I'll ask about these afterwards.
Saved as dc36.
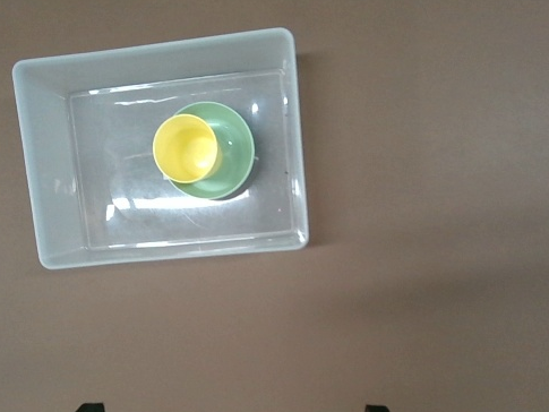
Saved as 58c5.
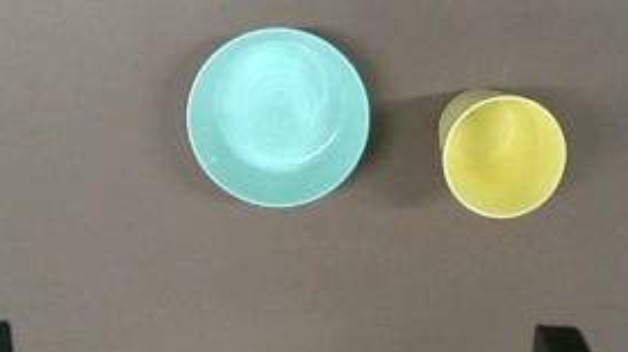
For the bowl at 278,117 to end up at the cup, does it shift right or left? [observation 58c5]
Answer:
right
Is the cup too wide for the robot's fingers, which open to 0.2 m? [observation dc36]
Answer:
No.
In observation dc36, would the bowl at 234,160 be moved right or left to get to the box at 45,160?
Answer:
left
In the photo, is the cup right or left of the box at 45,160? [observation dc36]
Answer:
right
